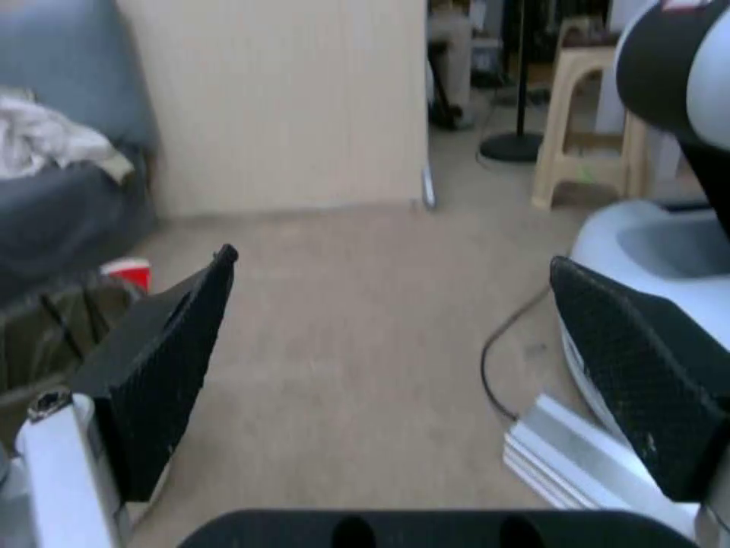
Depth of the surface at <609, 113> minus depth of the surface at <299, 416>?
1: 0.81 m
2: 0.26 m
3: 0.46 m
4: 0.15 m
Answer: 1: 0.81 m
Could you estimate how far the surface at <303, 126> is from the camera?
1: 0.18 m
2: 1.48 m
3: 0.73 m
4: 0.36 m
Answer: 2: 1.48 m
i need the depth for the surface at <446, 162>
1: 1.90 m
2: 3.93 m
3: 0.91 m
Answer: 1: 1.90 m
Identify whichever of the surface at <547, 215> and the surface at <451, 132> lies farther from the camera.
1: the surface at <451, 132>
2: the surface at <547, 215>
Answer: 1: the surface at <451, 132>
Say how far the surface at <609, 113> is from the surface at <303, 126>.
1: 2.41 m
2: 1.26 m
Answer: 2: 1.26 m
need distance the surface at <299, 416> to the surface at <446, 162>
1: 1.43 m
2: 2.46 m
3: 0.83 m
4: 0.48 m
Answer: 1: 1.43 m
the depth at the surface at <523, 160>?
1: 3.00 m
2: 5.07 m
3: 8.56 m
4: 1.77 m
Answer: 4: 1.77 m
